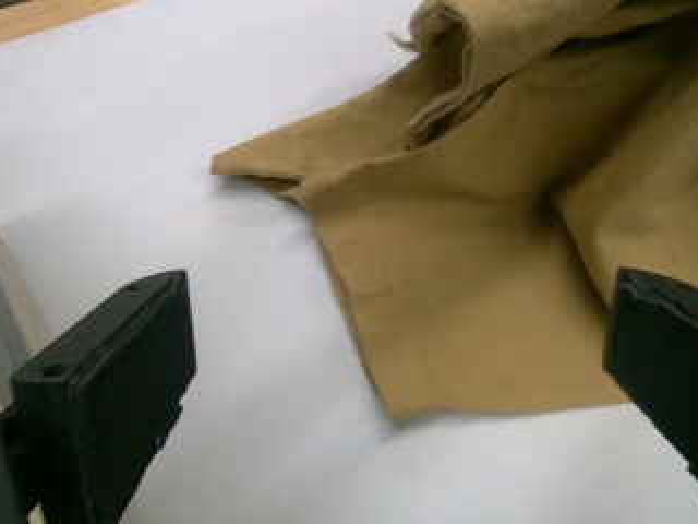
| estimated depth of the surface at (389, 448) | 0.175 m |
| camera-to-surface at (463, 129) distance | 0.205 m |
| the surface at (594, 64) depth value | 0.199 m |
| the surface at (494, 151) z distance from camera | 0.216 m |
| which farther the surface at (437, 164) or the surface at (241, 64) | The surface at (241, 64) |
| straight-line distance the surface at (594, 64) to the surface at (437, 164) | 0.077 m |
